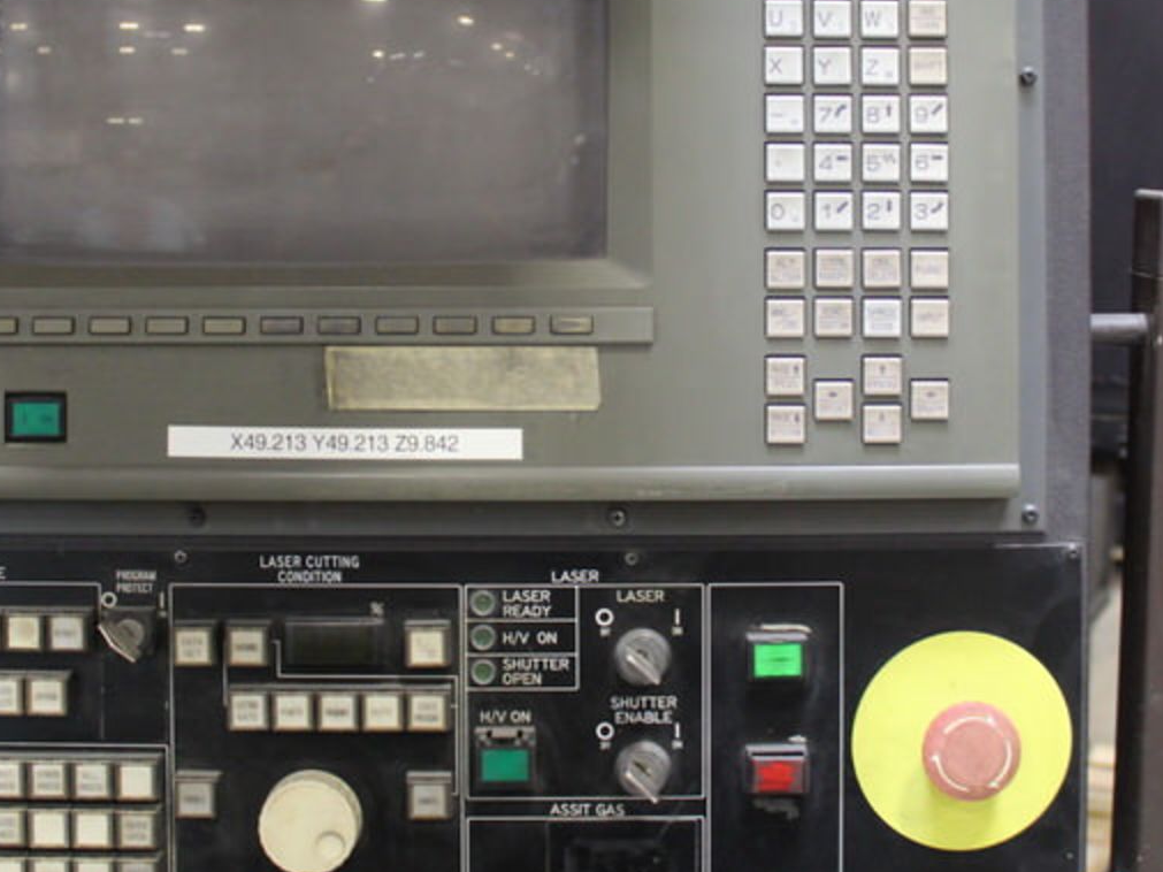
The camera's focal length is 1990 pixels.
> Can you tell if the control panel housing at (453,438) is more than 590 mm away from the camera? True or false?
true
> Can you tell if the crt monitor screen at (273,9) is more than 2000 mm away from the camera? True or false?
false
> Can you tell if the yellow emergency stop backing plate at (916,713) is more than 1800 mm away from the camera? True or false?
false
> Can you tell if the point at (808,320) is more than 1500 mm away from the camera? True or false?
false
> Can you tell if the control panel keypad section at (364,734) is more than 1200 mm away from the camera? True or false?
false
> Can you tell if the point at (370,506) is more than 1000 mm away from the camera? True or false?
false
